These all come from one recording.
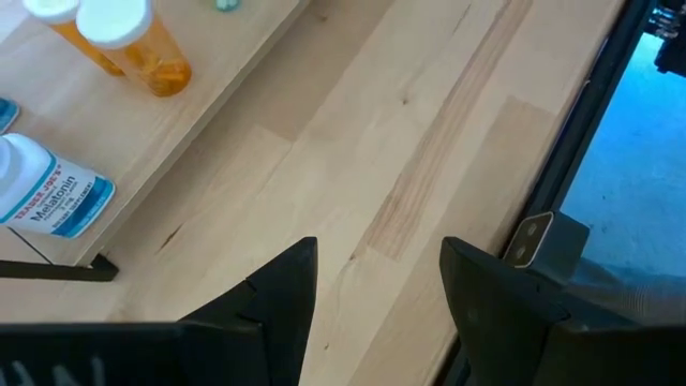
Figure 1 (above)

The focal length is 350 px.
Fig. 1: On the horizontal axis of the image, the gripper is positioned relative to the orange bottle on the right.
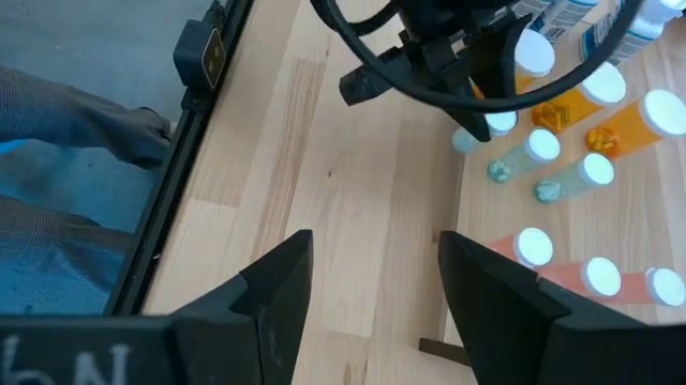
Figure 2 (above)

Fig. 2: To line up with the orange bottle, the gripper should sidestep right.
